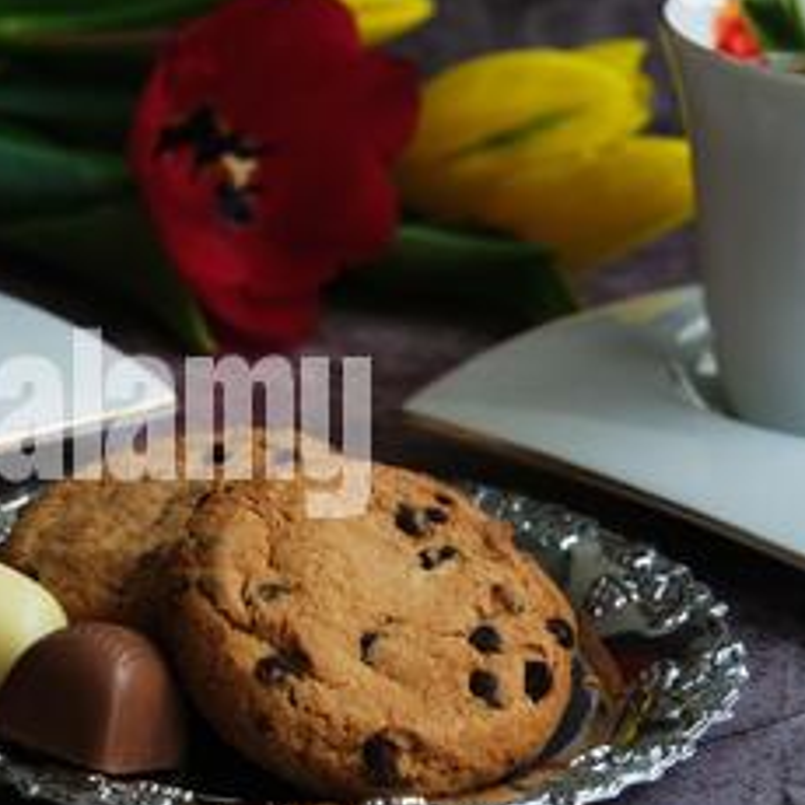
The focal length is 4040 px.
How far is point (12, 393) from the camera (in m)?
0.77
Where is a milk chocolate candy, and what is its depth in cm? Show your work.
Location: (92, 701)
Endpoints: (1, 687), (183, 719)
Apparent size = √((183 - 1)² + (719 - 687)²) = 185 px
Physical size ≈ 3.0 cm
Depth = focal length × physical size / apparent size = 4040 × 3.0 / 185 = 65.5 cm
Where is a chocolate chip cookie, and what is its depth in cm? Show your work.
Location: (369, 638)
Endpoints: (173, 586), (568, 691)
Apparent size = √((568 - 173)² + (691 - 586)²) = 409 px
Physical size ≈ 6.6 cm
Depth = focal length × physical size / apparent size = 4040 × 6.6 / 409 = 65.2 cm
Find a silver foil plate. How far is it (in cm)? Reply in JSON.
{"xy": [211, 803], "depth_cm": 64.2}
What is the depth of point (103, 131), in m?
0.91
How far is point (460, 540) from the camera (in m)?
0.69
